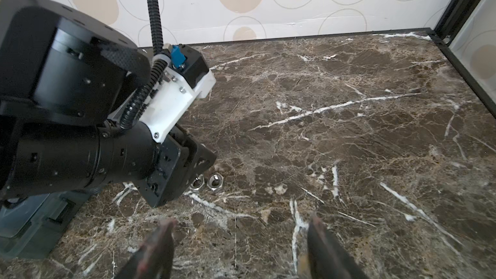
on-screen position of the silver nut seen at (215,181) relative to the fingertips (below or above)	Above.
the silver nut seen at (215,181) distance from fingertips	0.21 m.
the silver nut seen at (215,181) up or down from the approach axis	Down.
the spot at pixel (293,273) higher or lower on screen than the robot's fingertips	Lower.
